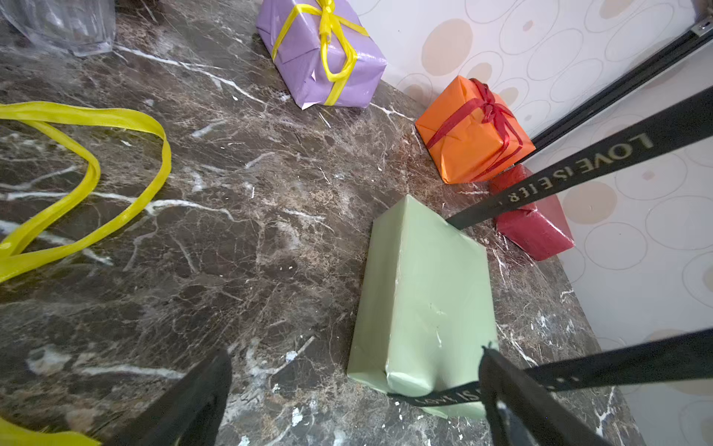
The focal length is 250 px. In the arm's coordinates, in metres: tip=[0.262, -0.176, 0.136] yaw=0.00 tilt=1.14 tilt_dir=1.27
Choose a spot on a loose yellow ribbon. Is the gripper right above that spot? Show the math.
Loose yellow ribbon: at (115, 115)
Spot straight below the gripper: (260, 381)
Gap right in the image: about -0.152 m
Gap up in the image: about 0.167 m
Image right, in the arm's axes = (cos(yaw), sin(yaw)) = (cos(0.00), sin(0.00)) = (1.000, 0.000)
Image up, in the arm's axes = (-sin(yaw), cos(yaw)) = (0.000, 1.000)
Move = gap right * image right + gap up * image up = -0.152 * (1.000, 0.000) + 0.167 * (0.000, 1.000) = (-0.152, 0.167) m
Target = tip + move = (0.262, -0.176) + (-0.152, 0.167) = (0.110, -0.009) m
Distance to move = sqrt((-0.152)^2 + 0.167^2) = 0.226 m
Lined up (within 0.02 m)? 0.226 >= 0.02, so no
